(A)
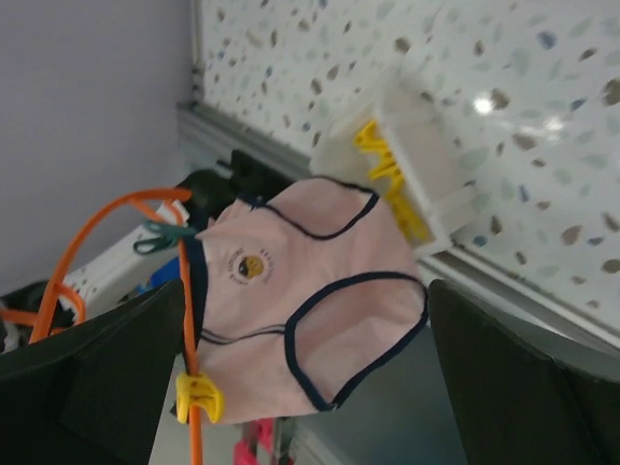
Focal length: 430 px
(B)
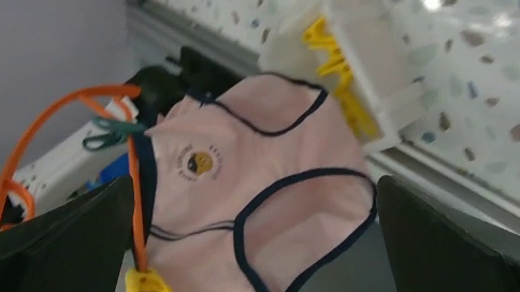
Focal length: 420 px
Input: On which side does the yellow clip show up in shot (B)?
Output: left
